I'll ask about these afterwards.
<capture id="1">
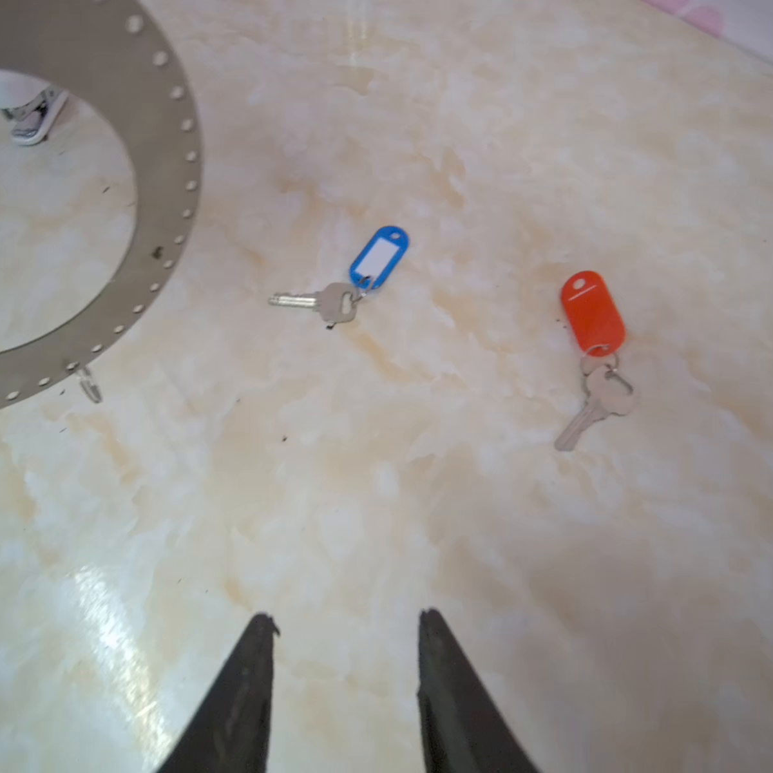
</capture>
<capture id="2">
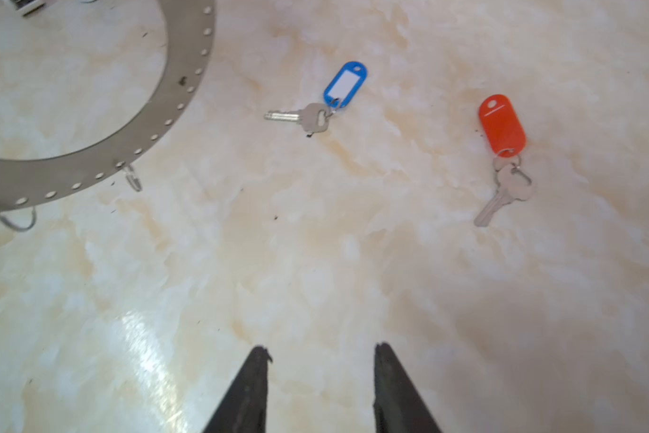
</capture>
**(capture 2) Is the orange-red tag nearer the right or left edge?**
right

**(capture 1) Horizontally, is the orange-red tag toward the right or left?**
right

